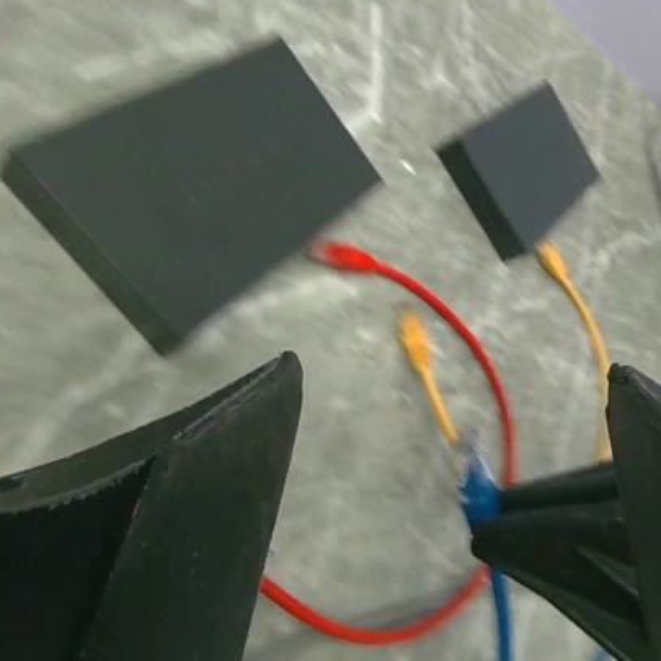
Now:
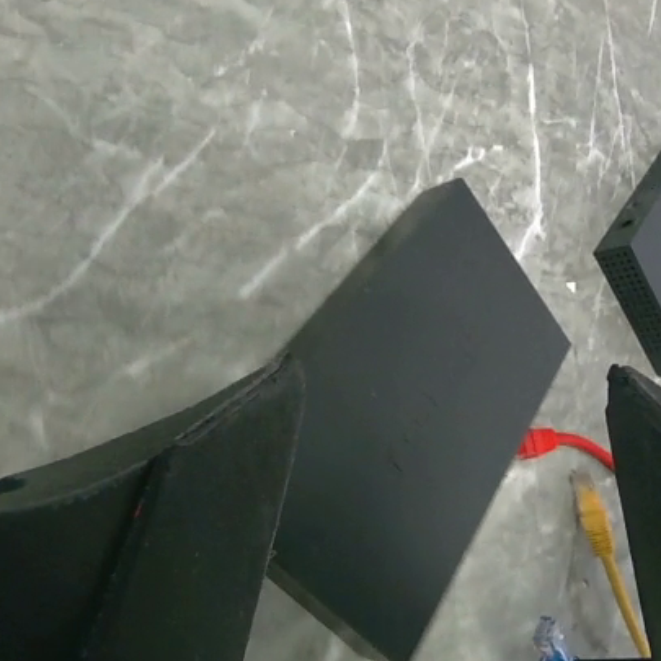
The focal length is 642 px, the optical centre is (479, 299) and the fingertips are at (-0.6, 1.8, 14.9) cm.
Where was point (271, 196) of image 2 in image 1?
[116, 20]
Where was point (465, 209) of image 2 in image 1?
[280, 55]
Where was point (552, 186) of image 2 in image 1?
[392, 90]
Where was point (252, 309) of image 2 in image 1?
[90, 87]
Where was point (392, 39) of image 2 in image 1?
out of view
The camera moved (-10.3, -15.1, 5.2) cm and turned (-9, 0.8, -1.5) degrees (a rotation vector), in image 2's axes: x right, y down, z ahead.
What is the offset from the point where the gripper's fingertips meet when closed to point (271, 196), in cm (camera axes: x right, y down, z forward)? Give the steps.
Match in image 1: (116, 20)
Lens distortion: small
Corrected for the turn = (116, 20) rotated by (9, -0.8, 1.5) degrees = (81, -124)
Shift in y = -124 - 196 = -320 px
Pixels from centre = -124 - 299 = -423 px
Depth = (focal length * move down - pixels from centre * move ahead) / shift = (642 * (-15.1) - (-423) * 5.2) / (-320) = (-9694.2 - (-2199.6)) / (-320) = -7494.6 / (-320) = 23.4 cm
Right of the camera = (x - centre x) * depth / focal length = (271 - 479) * 23.4 / 642 = -7.6 cm
Down from the camera = (y - centre y) * depth / focal length = (196 - 299) * 23.4 / 642 = -3.8 cm
From the fingertips = (right, down, depth) - fingertips = (-7.6, -3.8, 23.4) - (-0.6, 1.8, 14.9) = (-7.0, -5.6, 8.5) cm
Between the fingers? no
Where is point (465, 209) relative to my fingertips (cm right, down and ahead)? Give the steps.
Match in image 1: (280, 55)
Lens distortion: small
Corrected for the turn = (280, 55) rotated by (9, -0.8, 1.5) degrees = (262, -76)
Shift in y = -76 - 209 = -285 px
Pixels from centre = -76 - 299 = -375 px
Depth = (focal length * move down - pixels from centre * move ahead) / shift = (642 * (-15.1) - (-375) * 5.2) / (-285) = (-9694.2 - (-1950)) / (-285) = -7744.2 / (-285) = 27.2 cm
Right of the camera = (x - centre x) * depth / focal length = (465 - 479) * 27.2 / 642 = -0.6 cm
Down from the camera = (y - centre y) * depth / focal length = (209 - 299) * 27.2 / 642 = -3.8 cm
From the fingertips = (right, down, depth) - fingertips = (-0.6, -3.8, 27.2) - (-0.6, 1.8, 14.9) = (0.0, -5.6, 12.3) cm
Between the fingers? no
